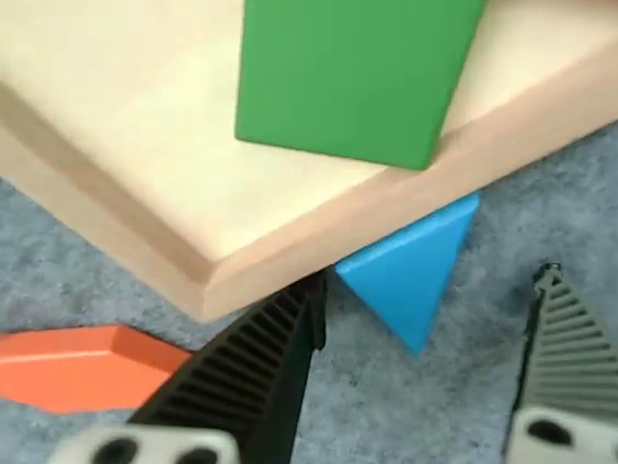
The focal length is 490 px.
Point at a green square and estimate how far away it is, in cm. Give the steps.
Position in the image: (358, 34)
Endpoints: (243, 30), (461, 67)
Span in pixels = √((461 − 243)² + (67 − 30)²) = 221 px
Real span ≈ 3.5 cm
Depth = focal length × real span ÷ span in pixels = 490 × 3.5 ÷ 221 = 7.8 cm
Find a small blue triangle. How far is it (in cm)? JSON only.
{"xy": [398, 275], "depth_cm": 10.7}
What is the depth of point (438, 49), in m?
0.079
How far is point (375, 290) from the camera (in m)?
0.109
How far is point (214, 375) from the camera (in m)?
0.089
